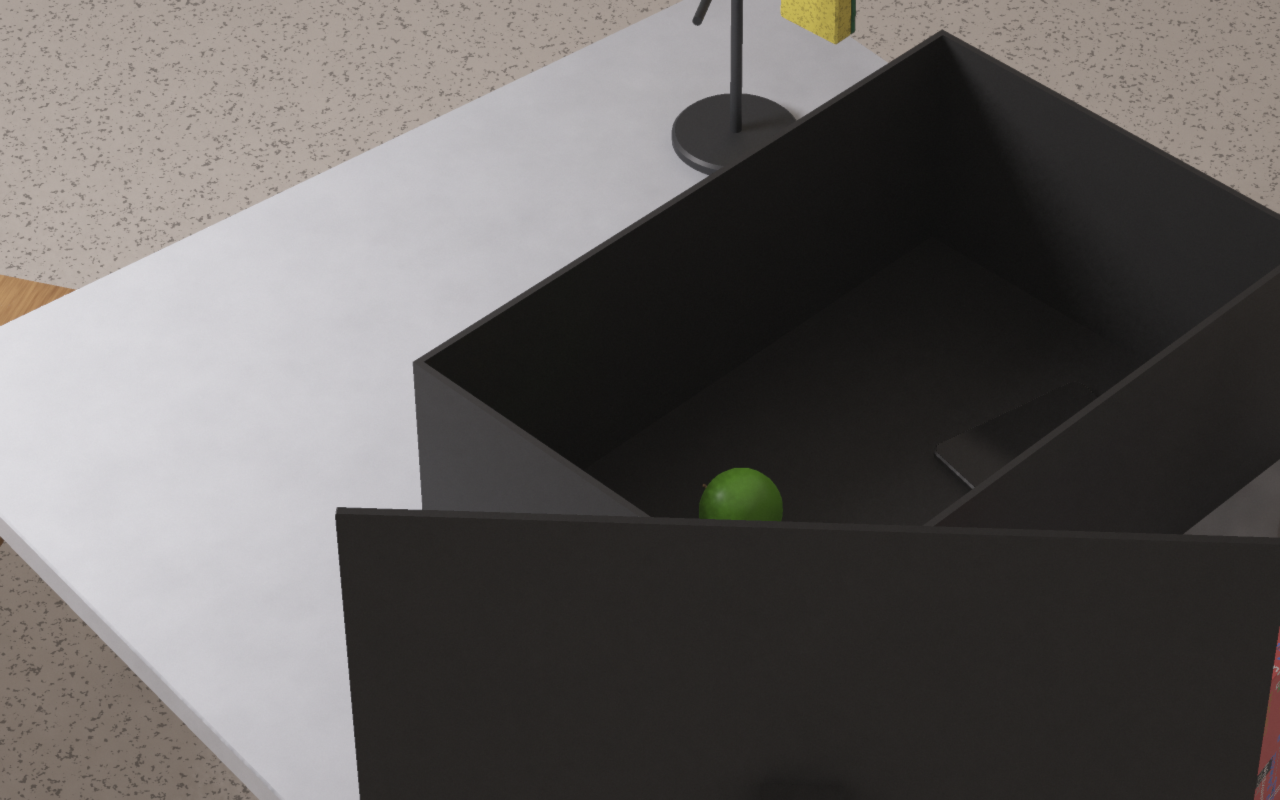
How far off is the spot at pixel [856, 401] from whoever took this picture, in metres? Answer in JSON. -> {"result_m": 3.07}
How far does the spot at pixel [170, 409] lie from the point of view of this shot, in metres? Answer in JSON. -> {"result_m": 3.08}
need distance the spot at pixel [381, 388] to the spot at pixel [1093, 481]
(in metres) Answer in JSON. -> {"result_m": 0.64}
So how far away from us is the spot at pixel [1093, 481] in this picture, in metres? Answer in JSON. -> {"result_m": 2.79}
